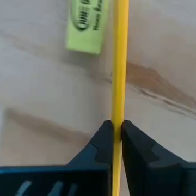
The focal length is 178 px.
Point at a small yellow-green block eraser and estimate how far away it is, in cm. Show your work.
Pixel: (86, 24)
Endpoints: (67, 24), (105, 27)
Size in the image = √((105 - 67)² + (27 - 24)²) = 38 px
Actual size ≈ 2.0 cm
Depth = focal length · actual size / size in the image = 178 · 2.0 / 38 = 9.4 cm
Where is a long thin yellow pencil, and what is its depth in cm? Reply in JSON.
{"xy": [118, 60], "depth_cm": 9.6}
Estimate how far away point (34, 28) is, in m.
0.098
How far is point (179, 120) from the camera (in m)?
0.116
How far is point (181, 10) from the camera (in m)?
0.096
